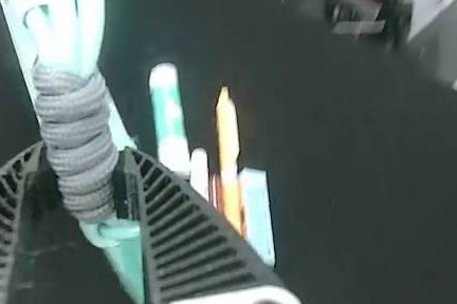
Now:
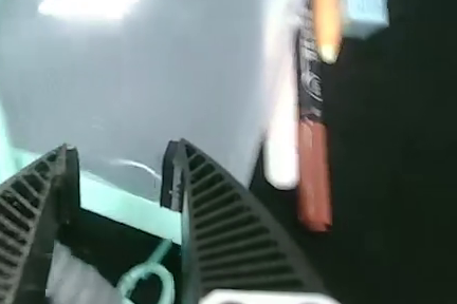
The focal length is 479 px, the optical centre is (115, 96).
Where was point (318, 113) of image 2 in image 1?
out of view
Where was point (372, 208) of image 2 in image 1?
out of view
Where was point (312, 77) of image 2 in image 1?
hidden
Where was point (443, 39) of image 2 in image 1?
[319, 271]
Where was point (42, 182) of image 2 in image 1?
on the gripper
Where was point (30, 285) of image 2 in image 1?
on the gripper
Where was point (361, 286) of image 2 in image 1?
out of view
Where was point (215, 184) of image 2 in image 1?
on the gripper
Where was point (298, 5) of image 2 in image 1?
hidden
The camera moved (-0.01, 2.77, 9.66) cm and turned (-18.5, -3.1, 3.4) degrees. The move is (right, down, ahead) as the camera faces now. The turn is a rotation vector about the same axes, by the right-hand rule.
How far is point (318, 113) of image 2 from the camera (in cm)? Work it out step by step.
Same point in image 1: out of view, so can't triangulate
Depth ≈ 19.8 cm
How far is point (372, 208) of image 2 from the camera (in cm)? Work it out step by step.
Same point in image 1: out of view, so can't triangulate
Depth ≈ 18.9 cm
